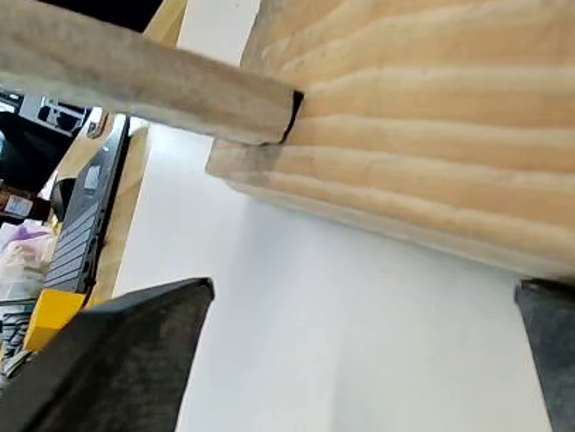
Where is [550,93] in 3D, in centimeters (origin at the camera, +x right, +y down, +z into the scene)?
(4.5, -2.1, 7.0)

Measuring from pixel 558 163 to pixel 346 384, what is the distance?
9.2cm

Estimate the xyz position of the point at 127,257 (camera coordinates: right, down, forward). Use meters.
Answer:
(-0.131, 0.036, 0.381)

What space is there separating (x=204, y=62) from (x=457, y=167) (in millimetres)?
92

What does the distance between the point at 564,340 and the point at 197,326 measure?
7.2cm

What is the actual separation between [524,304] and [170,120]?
118 mm

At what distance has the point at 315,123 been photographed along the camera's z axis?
14.1cm

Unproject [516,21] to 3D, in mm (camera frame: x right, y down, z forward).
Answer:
(43, -37, 79)

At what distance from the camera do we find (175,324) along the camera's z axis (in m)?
0.085

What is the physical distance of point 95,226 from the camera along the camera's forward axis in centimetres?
56.0

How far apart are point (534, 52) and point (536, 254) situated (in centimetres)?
3.7

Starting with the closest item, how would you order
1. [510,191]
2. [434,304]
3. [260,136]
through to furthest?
[510,191] → [434,304] → [260,136]

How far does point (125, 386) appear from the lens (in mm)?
68

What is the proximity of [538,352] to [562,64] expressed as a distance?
5.1 centimetres

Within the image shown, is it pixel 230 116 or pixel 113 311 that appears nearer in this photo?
pixel 113 311

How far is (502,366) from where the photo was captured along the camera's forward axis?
0.289ft

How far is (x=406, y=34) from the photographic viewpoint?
4.22 inches

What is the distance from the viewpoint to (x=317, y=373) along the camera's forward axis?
0.142 metres

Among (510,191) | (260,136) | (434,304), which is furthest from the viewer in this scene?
(260,136)

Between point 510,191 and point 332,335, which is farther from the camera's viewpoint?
point 332,335

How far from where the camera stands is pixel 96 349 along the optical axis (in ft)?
0.210

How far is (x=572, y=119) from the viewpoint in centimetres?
6.6

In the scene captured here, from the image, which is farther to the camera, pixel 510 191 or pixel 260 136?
pixel 260 136
